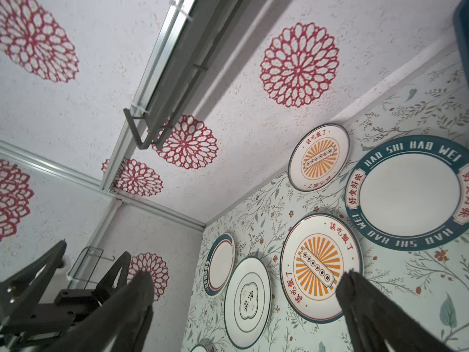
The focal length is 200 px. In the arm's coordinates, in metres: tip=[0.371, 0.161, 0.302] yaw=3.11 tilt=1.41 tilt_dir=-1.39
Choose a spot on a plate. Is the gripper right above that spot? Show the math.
Plate: at (415, 191)
Where the gripper would land: (464, 346)
Error right in the picture ≈ 0.055 m (as if seen from straight overhead; perspective puts the point's pixel left of the landing spot)
Error up in the picture ≈ 0.171 m
Picture right, in the arm's axes = (cos(yaw), sin(yaw)) = (cos(3.11), sin(3.11)) = (-1.000, 0.032)
Picture up, in the arm's axes = (-sin(yaw), cos(yaw)) = (-0.032, -1.000)
Move = error right × picture right + error up × picture up = 0.055 × (-1.000, 0.032) + 0.171 × (-0.032, -1.000) = (-0.060, -0.169) m
Target = tip + move = (0.371, 0.161) + (-0.060, -0.169) = (0.311, -0.008) m
Length of the move = √((-0.060)² + (-0.169)²) = 0.179 m
Lined up (within 0.02 m)? 0.179 ≥ 0.02, so no
